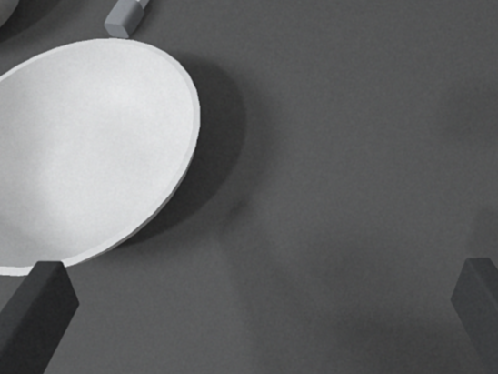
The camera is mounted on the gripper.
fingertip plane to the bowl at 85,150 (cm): 11
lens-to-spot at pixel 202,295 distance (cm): 16
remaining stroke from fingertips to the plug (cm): 19
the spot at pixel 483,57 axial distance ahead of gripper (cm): 14
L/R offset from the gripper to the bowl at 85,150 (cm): left by 10
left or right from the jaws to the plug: left
